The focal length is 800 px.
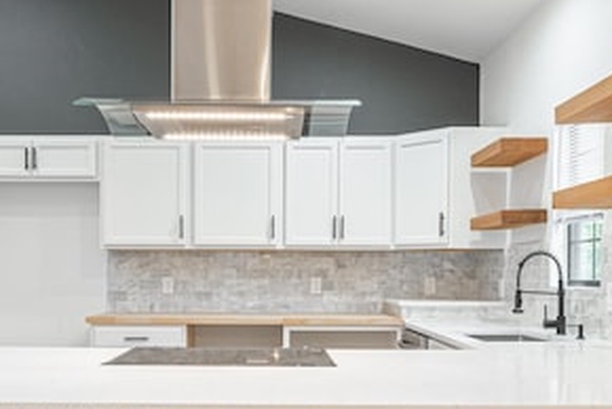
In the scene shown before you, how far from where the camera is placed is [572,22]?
391 centimetres

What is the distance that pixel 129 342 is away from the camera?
15.9 feet

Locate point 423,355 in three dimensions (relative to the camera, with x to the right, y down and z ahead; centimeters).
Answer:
(37, 48, 248)

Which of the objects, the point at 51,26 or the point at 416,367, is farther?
the point at 51,26

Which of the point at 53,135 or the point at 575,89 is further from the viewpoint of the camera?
the point at 53,135

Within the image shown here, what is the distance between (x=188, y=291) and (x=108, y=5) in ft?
6.72

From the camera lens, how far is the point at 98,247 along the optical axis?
5.42m

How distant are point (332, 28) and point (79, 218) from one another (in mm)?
2173

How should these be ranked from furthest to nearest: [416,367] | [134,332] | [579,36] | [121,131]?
[134,332]
[579,36]
[121,131]
[416,367]

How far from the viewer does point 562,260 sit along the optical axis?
403 cm

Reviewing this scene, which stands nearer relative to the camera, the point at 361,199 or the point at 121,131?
the point at 121,131

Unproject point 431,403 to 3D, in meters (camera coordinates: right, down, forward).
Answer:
(0.26, 0.41, 1.61)

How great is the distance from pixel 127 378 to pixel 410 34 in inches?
155

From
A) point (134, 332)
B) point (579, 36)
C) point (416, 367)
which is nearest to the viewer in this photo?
point (416, 367)

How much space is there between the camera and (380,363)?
230cm

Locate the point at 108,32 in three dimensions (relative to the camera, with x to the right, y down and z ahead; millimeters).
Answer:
(-1361, -1172, 5540)

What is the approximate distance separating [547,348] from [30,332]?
3786 mm

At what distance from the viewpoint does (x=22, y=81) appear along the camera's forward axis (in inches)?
216

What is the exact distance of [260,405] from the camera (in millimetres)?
1596

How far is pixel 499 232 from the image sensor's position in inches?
191

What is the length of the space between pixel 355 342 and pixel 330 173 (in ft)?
3.58

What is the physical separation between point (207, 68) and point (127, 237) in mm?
2395

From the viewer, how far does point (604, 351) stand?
9.19 feet
